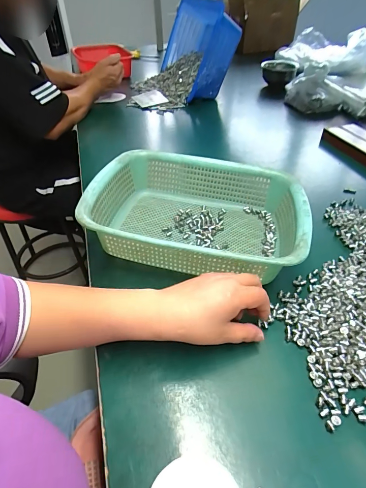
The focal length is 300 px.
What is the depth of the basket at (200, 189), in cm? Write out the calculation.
Edges: (79, 200), (312, 235)
True size ≈ 34.5 cm
Size in pixels = √((312 − 79)² + (235 − 200)²) = 236 px
Depth = focal length × true size ÷ size in pixels = 300 × 34.5 ÷ 236 = 43.9 cm
